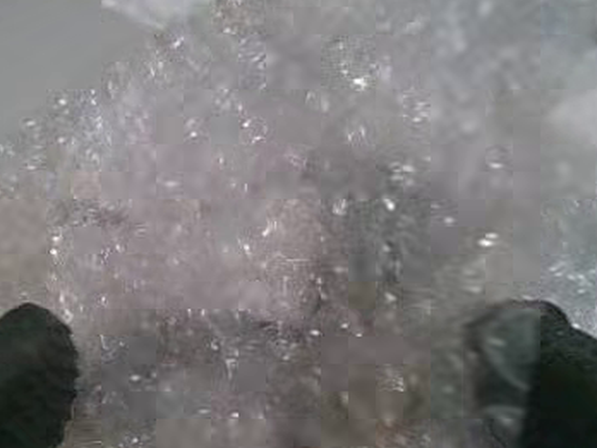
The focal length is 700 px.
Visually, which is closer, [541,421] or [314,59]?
[541,421]

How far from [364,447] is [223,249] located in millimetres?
35

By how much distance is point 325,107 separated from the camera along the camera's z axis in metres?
0.11

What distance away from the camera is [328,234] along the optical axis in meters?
0.10

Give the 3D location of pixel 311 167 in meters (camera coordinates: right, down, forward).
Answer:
(0.002, -0.009, 0.108)

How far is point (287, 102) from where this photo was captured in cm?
11.3

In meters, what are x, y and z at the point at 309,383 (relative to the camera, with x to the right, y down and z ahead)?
(0.001, 0.021, 0.093)

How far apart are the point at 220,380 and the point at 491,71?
66mm

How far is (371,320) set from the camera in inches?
3.85

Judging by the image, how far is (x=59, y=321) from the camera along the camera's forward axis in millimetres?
91

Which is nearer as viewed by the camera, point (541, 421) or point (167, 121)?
point (541, 421)

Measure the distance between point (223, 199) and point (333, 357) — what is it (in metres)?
0.03

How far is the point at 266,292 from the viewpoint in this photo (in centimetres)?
10.0

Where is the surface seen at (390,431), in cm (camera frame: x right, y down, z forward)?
(1.2, 2.7, 9.1)

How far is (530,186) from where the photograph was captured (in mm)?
111

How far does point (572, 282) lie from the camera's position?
0.11 m

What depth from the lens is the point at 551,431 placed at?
8.4cm

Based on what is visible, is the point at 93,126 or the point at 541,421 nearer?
the point at 541,421

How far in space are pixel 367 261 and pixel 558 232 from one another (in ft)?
0.10

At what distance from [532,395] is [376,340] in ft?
0.07

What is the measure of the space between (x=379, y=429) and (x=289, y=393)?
0.01 meters
